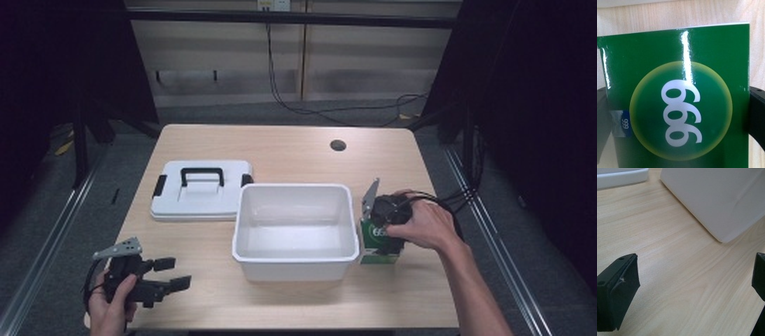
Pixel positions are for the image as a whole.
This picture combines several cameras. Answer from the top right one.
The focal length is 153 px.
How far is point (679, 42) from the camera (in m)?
0.072
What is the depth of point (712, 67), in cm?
7.3
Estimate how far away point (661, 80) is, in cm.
7.5
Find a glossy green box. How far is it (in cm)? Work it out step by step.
Location: (672, 70)
Edges: (607, 95), (748, 95)
Size in pixels = 748 − 607 = 141 px
Real size ≈ 7.2 cm
Distance from the camera = focal length × real size ÷ size in pixels = 153 × 7.2 ÷ 141 = 7.8 cm
